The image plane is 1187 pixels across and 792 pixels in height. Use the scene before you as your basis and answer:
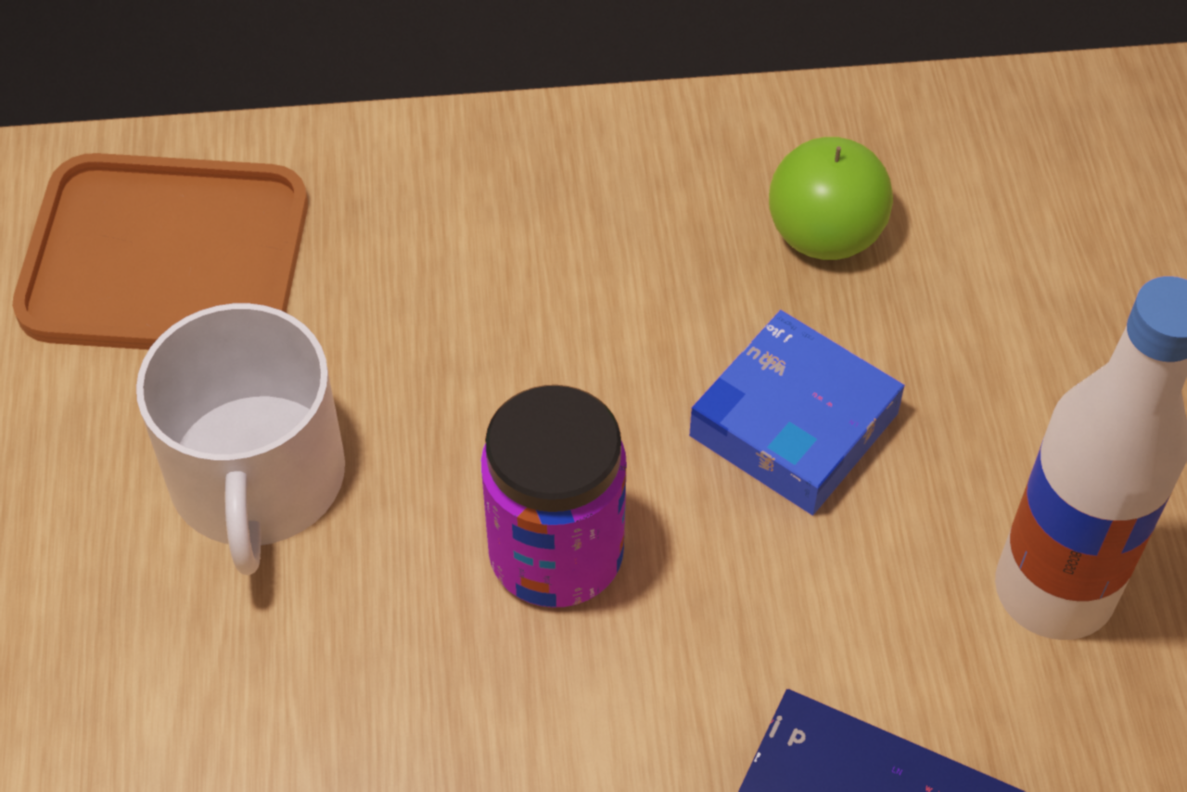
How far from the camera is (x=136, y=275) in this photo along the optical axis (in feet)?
3.45

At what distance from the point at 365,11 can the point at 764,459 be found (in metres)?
1.54

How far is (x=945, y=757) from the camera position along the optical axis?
2.866 ft

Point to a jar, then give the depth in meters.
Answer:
[555,495], 0.856 meters

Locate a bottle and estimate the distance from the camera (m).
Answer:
(1102, 476), 0.817 m

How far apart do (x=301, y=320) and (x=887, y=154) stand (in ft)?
1.14

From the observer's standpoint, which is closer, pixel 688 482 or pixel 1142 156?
pixel 688 482

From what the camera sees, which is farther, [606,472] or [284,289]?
[284,289]

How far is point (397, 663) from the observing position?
0.93m

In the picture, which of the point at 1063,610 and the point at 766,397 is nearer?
the point at 1063,610

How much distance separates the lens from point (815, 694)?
0.92m

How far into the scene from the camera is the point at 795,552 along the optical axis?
0.96m

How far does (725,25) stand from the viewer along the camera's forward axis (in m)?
2.37

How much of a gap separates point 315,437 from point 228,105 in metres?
1.45

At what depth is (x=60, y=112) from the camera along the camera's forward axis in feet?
7.48

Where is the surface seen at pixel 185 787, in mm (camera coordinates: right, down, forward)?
(-189, 181, 890)

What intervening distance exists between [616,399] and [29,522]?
1.003ft

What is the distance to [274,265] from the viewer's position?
1056 millimetres

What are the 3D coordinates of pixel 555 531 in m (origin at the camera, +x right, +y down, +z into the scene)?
(-0.017, 0.062, 0.875)
